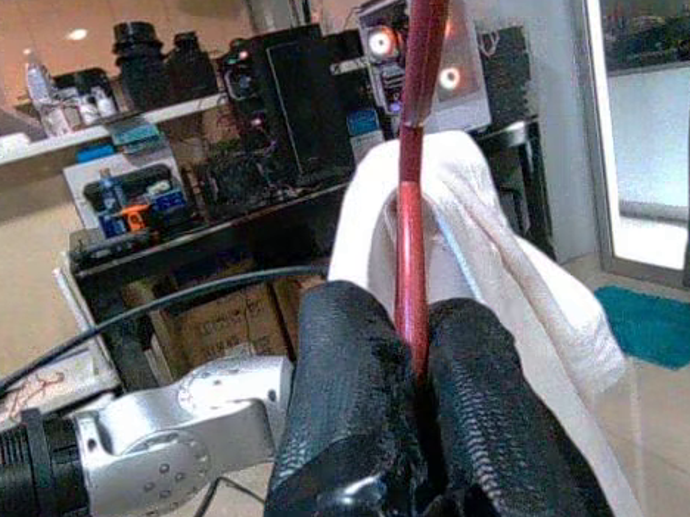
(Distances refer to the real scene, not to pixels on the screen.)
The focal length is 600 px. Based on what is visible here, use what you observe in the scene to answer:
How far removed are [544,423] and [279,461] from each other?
29 millimetres

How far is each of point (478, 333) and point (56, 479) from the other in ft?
0.868

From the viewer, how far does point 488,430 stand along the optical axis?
61 millimetres

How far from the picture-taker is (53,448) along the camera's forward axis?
28.2cm

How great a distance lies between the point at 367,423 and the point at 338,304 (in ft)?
0.089

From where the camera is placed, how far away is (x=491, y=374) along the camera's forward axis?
0.068m

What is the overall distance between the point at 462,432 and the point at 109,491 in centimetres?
27.1

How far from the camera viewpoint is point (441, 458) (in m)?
0.066

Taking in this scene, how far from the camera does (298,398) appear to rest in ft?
0.221

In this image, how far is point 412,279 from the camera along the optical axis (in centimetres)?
9.4

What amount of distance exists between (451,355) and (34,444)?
26.9cm

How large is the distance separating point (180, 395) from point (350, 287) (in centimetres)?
25.0

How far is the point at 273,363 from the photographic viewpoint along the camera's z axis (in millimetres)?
331

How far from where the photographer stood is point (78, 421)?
0.970 feet

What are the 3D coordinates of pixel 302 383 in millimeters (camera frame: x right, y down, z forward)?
(-5, 15, 69)

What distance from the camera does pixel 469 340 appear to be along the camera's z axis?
0.247ft

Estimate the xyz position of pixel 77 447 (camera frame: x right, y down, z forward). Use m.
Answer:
(-0.128, 0.091, 0.285)

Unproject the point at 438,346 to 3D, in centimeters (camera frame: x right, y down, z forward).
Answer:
(1.2, 1.1, 7.5)
